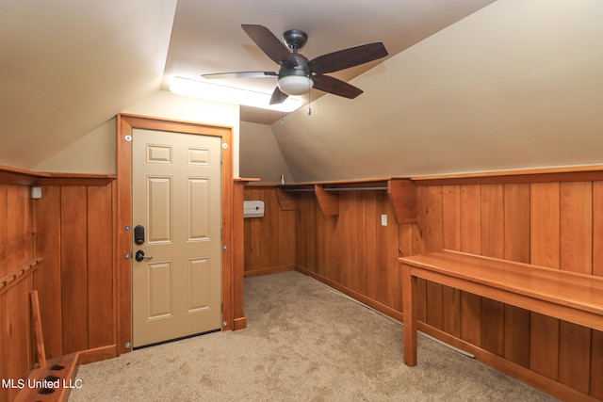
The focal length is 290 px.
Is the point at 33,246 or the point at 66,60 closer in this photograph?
the point at 66,60

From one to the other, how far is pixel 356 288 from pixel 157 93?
3.11m

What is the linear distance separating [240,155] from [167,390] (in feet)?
9.74

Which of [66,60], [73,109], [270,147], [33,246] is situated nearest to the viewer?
[66,60]

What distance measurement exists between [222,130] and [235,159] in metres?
0.31

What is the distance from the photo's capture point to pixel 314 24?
1.71 meters

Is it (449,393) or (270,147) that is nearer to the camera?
(449,393)

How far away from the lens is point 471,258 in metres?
2.33

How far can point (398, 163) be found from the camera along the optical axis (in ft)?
9.48

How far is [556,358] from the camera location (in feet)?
6.26

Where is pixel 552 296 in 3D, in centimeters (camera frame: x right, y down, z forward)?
(129, 49, 148)

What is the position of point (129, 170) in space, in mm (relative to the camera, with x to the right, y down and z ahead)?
(-1480, -259, 2477)

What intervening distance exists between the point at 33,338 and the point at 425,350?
10.1 feet

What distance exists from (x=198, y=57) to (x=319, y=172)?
2352 mm

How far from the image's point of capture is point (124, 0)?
114 cm

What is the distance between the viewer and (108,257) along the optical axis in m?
2.44

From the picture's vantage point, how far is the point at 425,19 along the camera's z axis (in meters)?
1.63

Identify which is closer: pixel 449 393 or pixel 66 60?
pixel 66 60

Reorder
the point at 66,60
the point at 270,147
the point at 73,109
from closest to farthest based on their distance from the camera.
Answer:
the point at 66,60 < the point at 73,109 < the point at 270,147

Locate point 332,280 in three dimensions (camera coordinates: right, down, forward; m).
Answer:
(0.44, 1.15, 4.18)

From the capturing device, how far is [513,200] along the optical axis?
217 centimetres

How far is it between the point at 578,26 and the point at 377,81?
119 centimetres

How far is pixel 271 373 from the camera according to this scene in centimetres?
219
